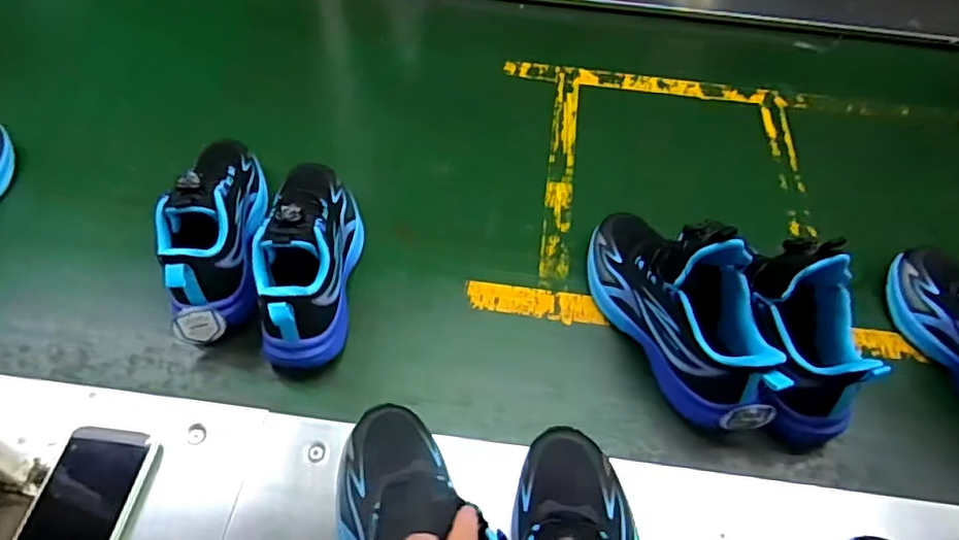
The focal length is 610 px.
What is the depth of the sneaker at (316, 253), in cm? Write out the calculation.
Edges: (323, 164), (284, 368)
True size across the line of sight ≈ 21.1 cm
Size in the image = √((323 - 284)² + (368 - 164)²) = 208 px
Depth = focal length · true size / size in the image = 610 · 21.1 / 208 = 61.9 cm
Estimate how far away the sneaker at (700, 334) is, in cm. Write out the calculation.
Edges: (700, 226), (700, 427)
True size across the line of sight ≈ 19.2 cm
Size in the image = 427 - 226 = 201 px
Depth = focal length · true size / size in the image = 610 · 19.2 / 201 = 58.3 cm
